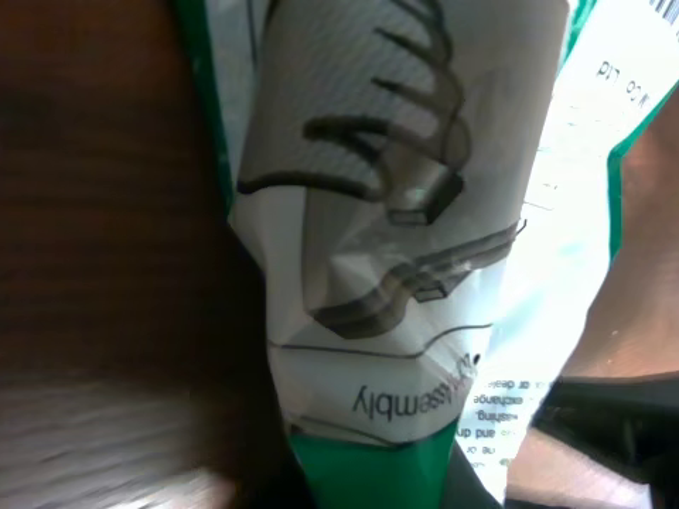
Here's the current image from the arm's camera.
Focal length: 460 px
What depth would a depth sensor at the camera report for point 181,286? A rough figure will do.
0.07m.
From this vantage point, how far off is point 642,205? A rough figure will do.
0.15m.
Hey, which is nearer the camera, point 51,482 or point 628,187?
Point 51,482.
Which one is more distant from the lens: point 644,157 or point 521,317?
Point 644,157.
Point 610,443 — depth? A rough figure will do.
0.14m.
